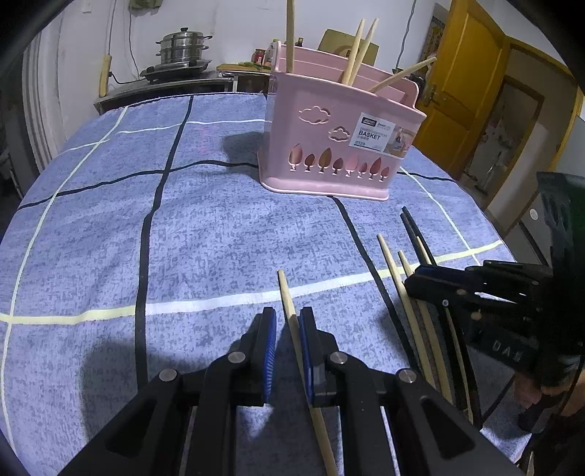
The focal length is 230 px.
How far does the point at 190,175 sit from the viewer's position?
195 mm

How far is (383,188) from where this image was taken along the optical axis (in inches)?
8.98

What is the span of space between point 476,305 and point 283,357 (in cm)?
12.2

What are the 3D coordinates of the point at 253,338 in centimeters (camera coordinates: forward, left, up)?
(9.6, 1.6, -3.7)

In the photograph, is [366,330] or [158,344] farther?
[366,330]

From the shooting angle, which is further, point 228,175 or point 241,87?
point 241,87

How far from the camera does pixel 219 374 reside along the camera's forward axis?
6.9cm

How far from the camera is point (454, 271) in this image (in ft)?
0.452

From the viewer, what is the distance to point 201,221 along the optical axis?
16.0 cm

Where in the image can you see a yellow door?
(464, 92)

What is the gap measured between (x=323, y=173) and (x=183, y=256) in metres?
0.145

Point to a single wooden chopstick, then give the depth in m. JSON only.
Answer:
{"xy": [287, 297], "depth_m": 0.138}

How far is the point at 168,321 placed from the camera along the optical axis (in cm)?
11.2

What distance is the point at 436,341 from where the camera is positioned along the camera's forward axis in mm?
132

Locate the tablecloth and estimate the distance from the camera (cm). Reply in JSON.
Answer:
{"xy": [110, 227], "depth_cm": 13.9}

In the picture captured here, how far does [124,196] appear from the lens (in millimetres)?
163

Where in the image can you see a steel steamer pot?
[185,48]

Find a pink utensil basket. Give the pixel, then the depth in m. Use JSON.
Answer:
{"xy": [329, 139], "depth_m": 0.173}

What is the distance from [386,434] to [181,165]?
260mm

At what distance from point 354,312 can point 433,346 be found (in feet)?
0.229

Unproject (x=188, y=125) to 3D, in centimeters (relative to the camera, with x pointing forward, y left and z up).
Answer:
(28.1, 15.8, 20.4)

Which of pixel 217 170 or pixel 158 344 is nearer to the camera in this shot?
pixel 158 344
